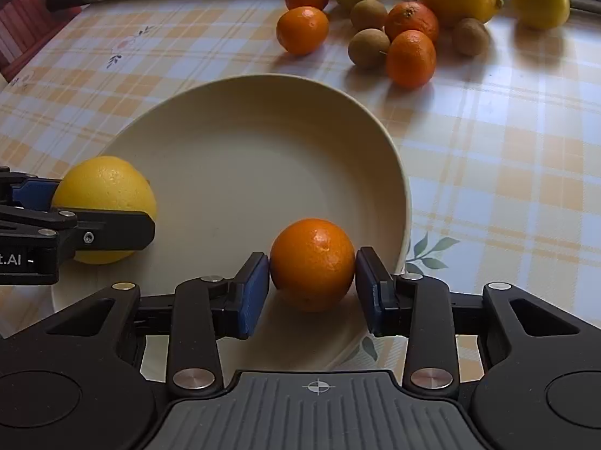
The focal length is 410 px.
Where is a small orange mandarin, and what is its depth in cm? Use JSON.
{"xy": [314, 264], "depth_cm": 13.0}
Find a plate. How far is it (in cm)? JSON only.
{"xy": [246, 134], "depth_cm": 24.7}
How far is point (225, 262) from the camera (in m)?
0.200
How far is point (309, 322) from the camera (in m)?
0.164
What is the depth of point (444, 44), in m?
0.272
